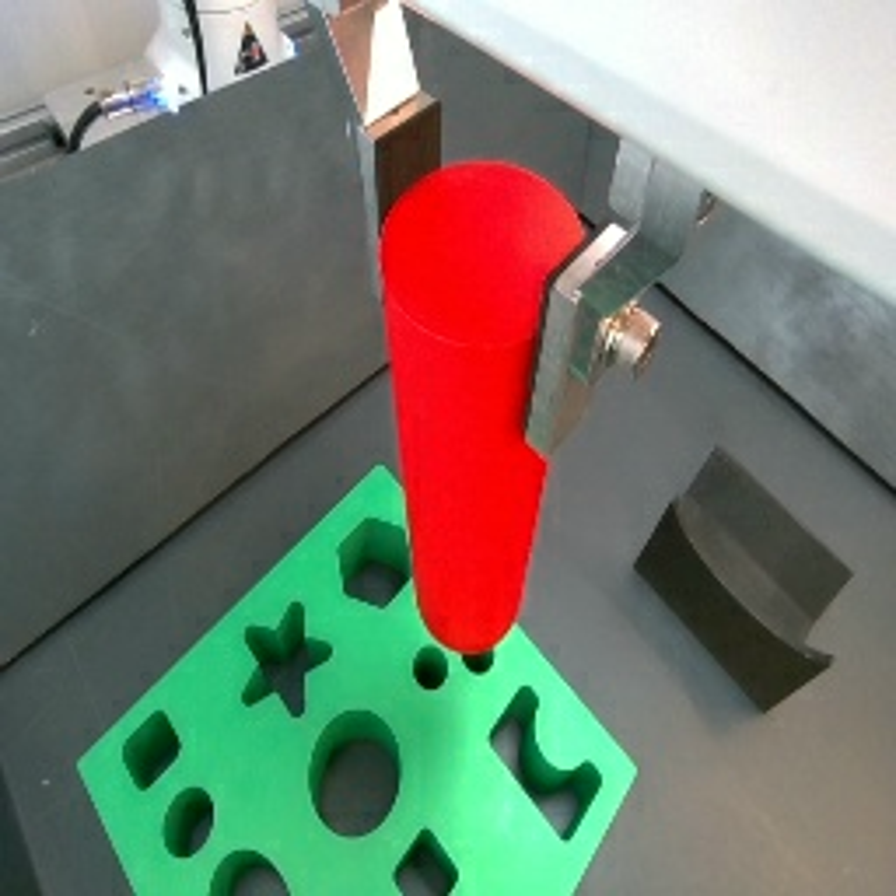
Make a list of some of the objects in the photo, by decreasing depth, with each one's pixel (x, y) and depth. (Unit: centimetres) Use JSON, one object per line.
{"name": "black curved block", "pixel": [729, 561], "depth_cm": 44.7}
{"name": "green shape sorter board", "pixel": [211, 782], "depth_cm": 30.6}

